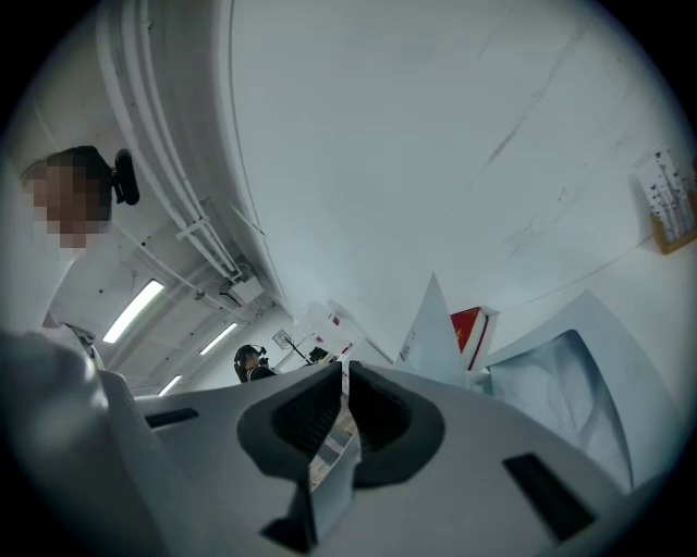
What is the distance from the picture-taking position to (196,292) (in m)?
2.02

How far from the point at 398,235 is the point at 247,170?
103.0cm

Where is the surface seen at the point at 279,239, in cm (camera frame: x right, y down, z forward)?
(-51.1, -32.0, 120.2)

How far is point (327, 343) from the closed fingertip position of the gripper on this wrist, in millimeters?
1150

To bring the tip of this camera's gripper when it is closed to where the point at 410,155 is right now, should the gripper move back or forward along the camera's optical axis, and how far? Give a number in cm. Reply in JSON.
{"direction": "forward", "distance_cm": 17.9}

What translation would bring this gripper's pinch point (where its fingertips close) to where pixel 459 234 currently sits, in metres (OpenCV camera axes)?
(0.268, -0.160, 0.218)

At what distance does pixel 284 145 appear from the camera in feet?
1.64

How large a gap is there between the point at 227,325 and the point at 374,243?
488.5 centimetres

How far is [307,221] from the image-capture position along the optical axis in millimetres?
751

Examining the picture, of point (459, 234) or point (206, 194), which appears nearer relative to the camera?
point (459, 234)

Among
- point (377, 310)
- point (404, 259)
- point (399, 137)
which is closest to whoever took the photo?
point (399, 137)

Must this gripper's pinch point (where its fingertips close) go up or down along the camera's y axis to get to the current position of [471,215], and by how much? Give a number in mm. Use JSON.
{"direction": "up", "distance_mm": 189}

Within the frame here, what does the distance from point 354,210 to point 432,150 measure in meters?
0.30

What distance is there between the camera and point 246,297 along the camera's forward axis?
10.244 ft

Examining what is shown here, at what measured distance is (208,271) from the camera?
2566 mm

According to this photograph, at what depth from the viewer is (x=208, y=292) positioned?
2726 millimetres

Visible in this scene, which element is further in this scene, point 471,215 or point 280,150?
point 280,150

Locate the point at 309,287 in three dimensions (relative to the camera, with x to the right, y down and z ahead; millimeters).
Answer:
(-314, 59, 1433)

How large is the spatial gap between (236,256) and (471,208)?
3602 millimetres

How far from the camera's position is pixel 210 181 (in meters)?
1.52

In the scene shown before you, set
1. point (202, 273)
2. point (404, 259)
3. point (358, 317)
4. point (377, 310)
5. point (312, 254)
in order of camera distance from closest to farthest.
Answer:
point (404, 259), point (377, 310), point (312, 254), point (358, 317), point (202, 273)

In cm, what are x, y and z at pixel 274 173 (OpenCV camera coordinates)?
(-33.6, -51.6, 66.7)

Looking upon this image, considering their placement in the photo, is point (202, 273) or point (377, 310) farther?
point (202, 273)

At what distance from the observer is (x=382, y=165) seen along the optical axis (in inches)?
13.54

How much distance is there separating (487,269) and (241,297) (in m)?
3.62

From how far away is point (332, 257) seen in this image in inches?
31.73

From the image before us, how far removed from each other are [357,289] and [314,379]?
761mm
